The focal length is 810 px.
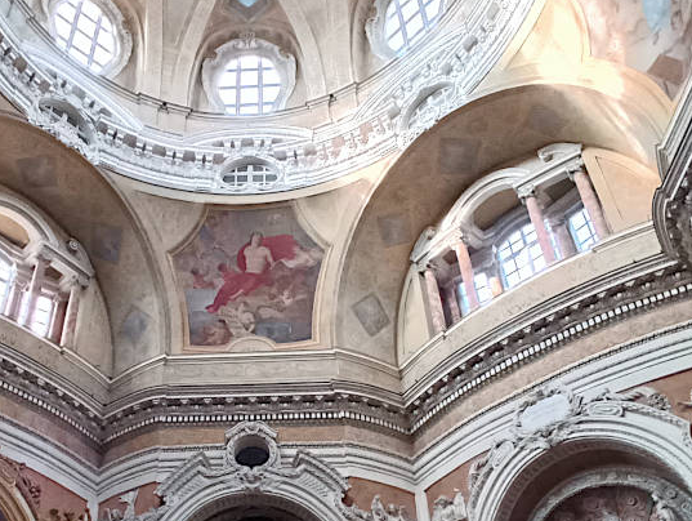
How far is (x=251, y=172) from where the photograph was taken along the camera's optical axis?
1913 centimetres

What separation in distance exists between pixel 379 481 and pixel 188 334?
17.7 ft

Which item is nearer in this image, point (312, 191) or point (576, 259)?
point (576, 259)

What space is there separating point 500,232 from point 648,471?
6.42 metres

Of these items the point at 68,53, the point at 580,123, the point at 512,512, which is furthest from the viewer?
the point at 68,53

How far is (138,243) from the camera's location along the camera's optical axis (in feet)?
59.7

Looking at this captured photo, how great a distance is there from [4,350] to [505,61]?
11228 mm

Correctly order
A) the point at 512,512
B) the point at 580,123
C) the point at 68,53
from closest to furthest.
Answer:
1. the point at 512,512
2. the point at 580,123
3. the point at 68,53

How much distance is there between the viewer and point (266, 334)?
712 inches

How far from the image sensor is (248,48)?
78.1 feet

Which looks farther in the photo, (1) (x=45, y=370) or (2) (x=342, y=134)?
(2) (x=342, y=134)

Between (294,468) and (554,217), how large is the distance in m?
7.45

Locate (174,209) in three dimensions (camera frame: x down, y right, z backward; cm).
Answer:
(-107, -389, -1829)

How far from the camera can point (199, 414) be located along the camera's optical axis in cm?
1596

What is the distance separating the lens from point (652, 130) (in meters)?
14.9

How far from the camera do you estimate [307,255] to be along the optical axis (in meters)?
18.8

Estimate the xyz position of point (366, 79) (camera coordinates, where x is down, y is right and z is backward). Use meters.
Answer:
(-4.46, 0.41, -21.83)

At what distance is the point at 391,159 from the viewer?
60.6 ft

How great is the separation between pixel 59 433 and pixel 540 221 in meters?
10.5

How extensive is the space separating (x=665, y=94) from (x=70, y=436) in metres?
12.4

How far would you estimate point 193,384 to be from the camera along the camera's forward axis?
53.7 feet

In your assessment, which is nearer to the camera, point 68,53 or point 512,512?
point 512,512

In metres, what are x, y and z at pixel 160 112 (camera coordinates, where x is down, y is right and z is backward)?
(-3.66, -4.81, -21.22)
